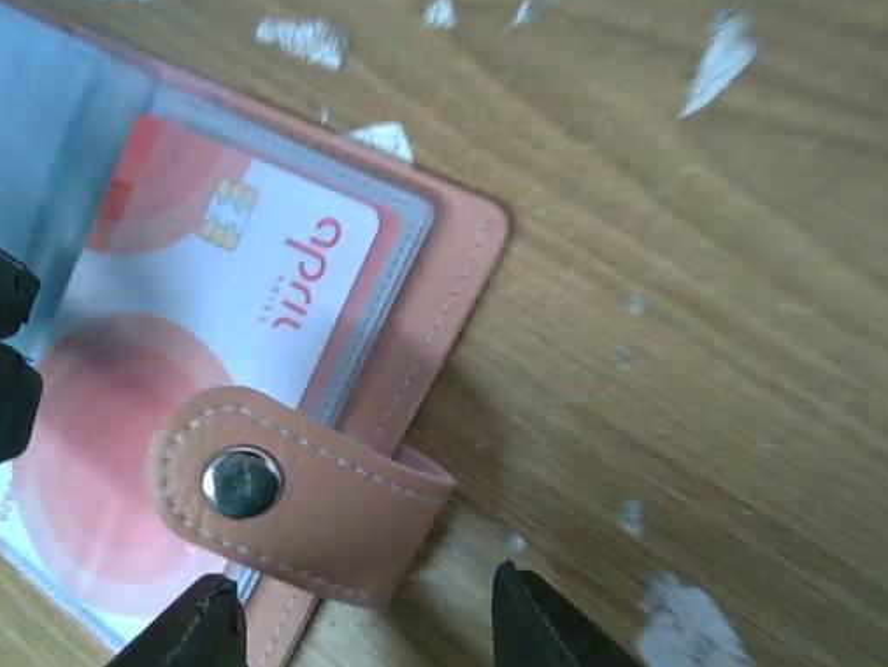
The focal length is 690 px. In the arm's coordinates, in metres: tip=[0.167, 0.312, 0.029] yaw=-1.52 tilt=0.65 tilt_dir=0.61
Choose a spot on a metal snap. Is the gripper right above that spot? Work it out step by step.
Metal snap: pixel (244, 483)
Spot straight below the gripper: (375, 608)
Gap right in the image ~ -0.010 m
Gap up in the image ~ 0.020 m
Image right, in the arm's axes = (cos(yaw), sin(yaw)) = (cos(-1.52), sin(-1.52)) = (0.051, -0.999)
Image up, in the arm's axes = (-sin(yaw), cos(yaw)) = (0.999, 0.051)
Move = gap right * image right + gap up * image up = -0.010 * (0.051, -0.999) + 0.020 * (0.999, 0.051) = (0.019, 0.011) m
Goal = tip + move = (0.167, 0.312) + (0.019, 0.011) = (0.186, 0.323) m
Distance to move = sqrt(0.019**2 + 0.011**2) = 0.022 m
Lined up (within 0.02 m)? 0.022 >= 0.02, so no
